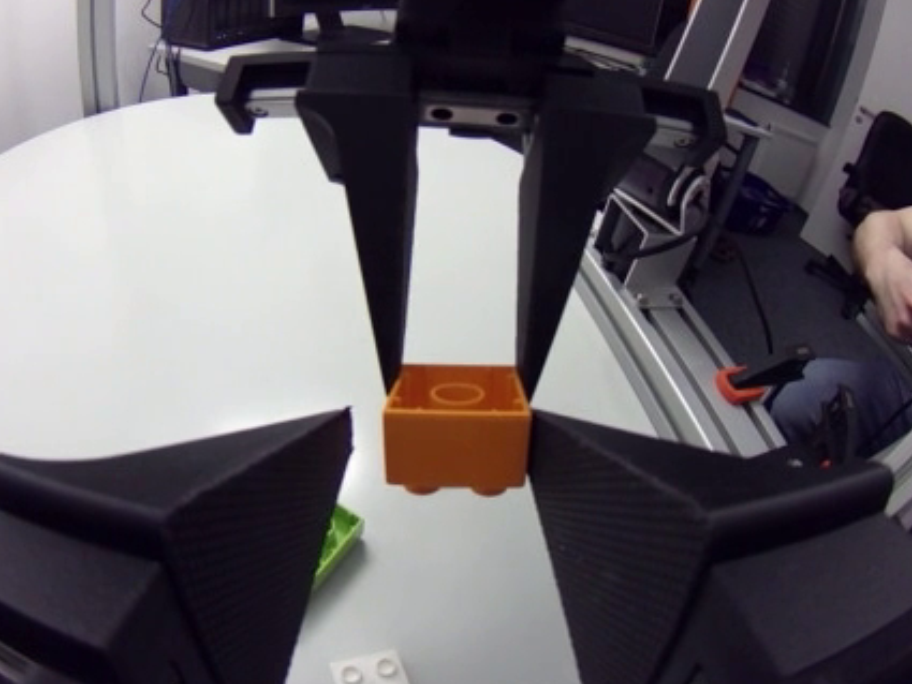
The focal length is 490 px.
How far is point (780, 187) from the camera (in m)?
2.649
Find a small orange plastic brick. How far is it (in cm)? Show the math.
Pixel: (458, 412)
Edges: (385, 429), (528, 429)
Span in pixels = 528 - 385 = 143 px
True span ≈ 3.1 cm
Depth = focal length * true span / span in pixels = 490 * 3.1 / 143 = 10.6 cm
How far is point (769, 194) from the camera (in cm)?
230.5
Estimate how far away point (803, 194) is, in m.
2.692
